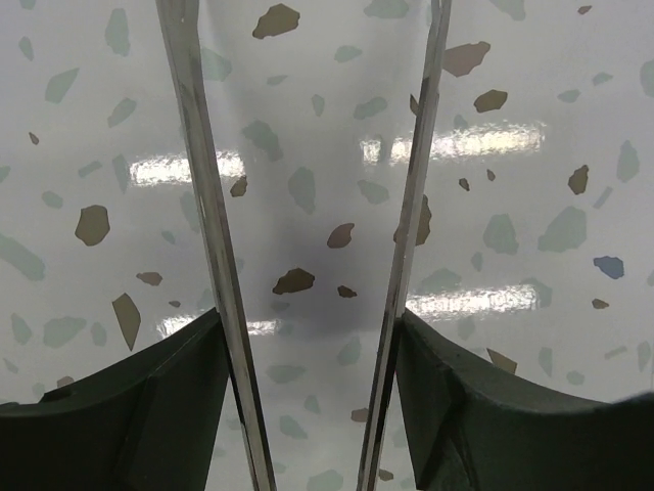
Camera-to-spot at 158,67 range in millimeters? ~161 mm.
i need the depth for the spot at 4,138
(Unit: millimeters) ~166 mm.
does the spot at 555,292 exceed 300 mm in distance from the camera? No.
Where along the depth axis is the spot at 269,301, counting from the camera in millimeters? ~180 mm.
